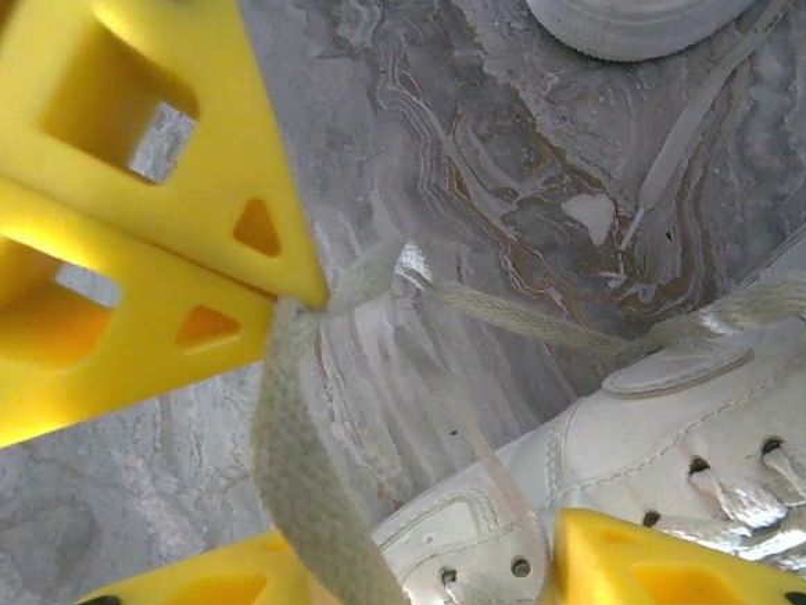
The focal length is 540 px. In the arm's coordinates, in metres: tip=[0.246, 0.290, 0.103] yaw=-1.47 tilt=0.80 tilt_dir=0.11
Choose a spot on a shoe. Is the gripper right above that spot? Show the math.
Shoe: at (624, 31)
Spot straight below the gripper: (453, 538)
Offset right in the image ≈ 0.069 m
Offset up in the image ≈ 0.180 m
Image right, in the arm's axes = (cos(yaw), sin(yaw)) = (cos(-1.47), sin(-1.47)) = (0.101, -0.995)
Image up, in the arm's axes = (-sin(yaw), cos(yaw)) = (0.995, 0.101)
Move = offset right * image right + offset up * image up = 0.069 * (0.101, -0.995) + 0.180 * (0.995, 0.101) = (0.186, -0.050) m
Goal = tip + move = (0.246, 0.290) + (0.186, -0.050) = (0.432, 0.240) m
Length of the move = sqrt(0.186^2 + (-0.050)^2) = 0.193 m
Lined up (within 0.02 m)? 0.193 >= 0.02, so no
